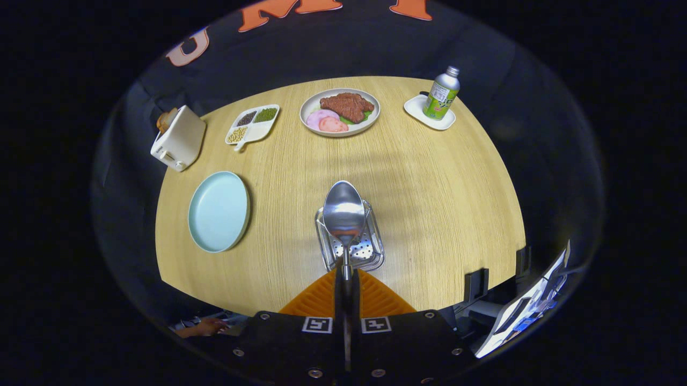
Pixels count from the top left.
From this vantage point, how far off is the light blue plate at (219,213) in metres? 0.333 m
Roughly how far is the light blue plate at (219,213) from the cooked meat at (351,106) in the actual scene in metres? 0.434 m
